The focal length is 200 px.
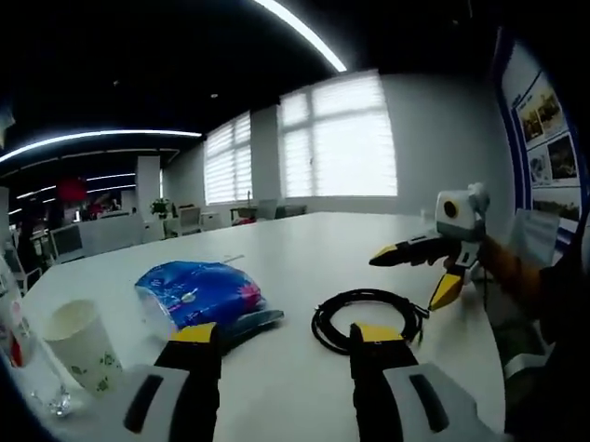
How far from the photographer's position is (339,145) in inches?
96.06

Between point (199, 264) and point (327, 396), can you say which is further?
point (199, 264)

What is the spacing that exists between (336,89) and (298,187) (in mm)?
1600

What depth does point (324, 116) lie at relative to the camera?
250.1cm

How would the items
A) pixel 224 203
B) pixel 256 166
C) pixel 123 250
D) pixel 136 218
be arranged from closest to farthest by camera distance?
pixel 123 250
pixel 136 218
pixel 256 166
pixel 224 203

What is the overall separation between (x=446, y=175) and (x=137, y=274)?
252.1cm

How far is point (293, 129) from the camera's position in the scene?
2.853m

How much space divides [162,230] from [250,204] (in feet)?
5.447

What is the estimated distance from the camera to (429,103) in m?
1.593

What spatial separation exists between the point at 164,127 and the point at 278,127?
8.900 feet

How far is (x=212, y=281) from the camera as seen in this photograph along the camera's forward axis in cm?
21.3

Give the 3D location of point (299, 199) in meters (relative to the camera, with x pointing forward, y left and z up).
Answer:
(2.928, -0.062, 0.318)

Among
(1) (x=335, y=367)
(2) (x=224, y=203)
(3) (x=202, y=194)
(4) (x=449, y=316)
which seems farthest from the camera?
(3) (x=202, y=194)

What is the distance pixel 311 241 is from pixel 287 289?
37.2 centimetres

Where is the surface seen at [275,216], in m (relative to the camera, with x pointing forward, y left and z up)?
(2.389, 0.232, 0.056)

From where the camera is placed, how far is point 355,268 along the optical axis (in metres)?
0.406

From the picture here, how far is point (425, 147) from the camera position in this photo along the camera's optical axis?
175.1cm

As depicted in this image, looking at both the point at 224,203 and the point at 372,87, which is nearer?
the point at 372,87

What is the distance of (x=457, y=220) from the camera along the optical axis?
204 mm

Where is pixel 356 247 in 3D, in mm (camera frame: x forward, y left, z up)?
(573, -187, -80)

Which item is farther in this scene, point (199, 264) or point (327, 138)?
point (327, 138)

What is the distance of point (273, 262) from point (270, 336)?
0.275m

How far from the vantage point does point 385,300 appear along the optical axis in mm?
250
